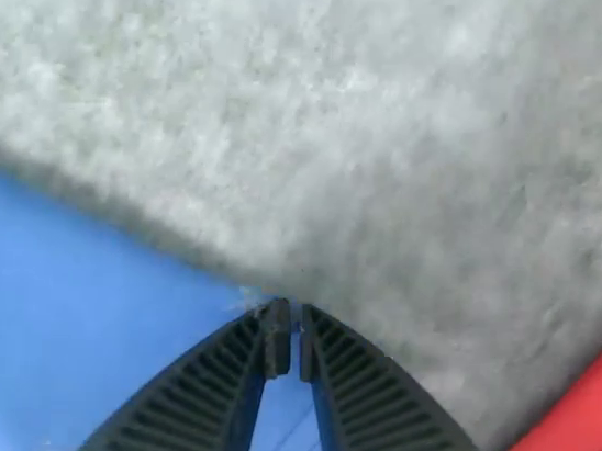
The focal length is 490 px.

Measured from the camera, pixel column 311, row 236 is twelve centimetres away.
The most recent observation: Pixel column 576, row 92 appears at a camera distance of eleven centimetres.
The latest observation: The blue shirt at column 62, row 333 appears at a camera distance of twelve centimetres.
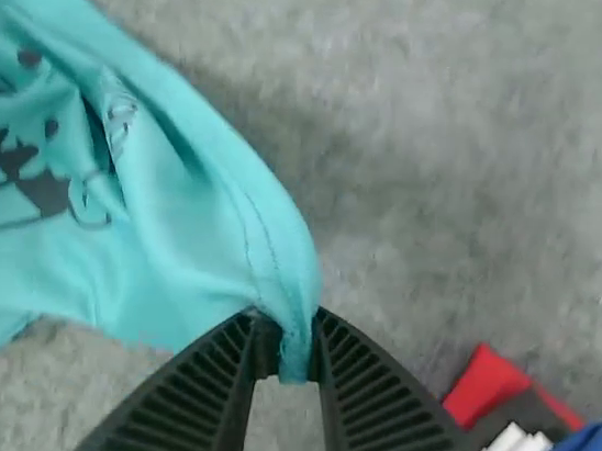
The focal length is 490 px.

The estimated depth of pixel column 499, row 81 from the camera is twenty-seven centimetres.
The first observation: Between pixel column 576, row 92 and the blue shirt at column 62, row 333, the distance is fourteen centimetres.
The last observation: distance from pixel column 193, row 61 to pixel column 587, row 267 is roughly twenty-four centimetres
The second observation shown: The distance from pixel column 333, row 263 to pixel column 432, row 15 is fourteen centimetres.
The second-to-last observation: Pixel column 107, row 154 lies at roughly twelve centimetres from the camera.
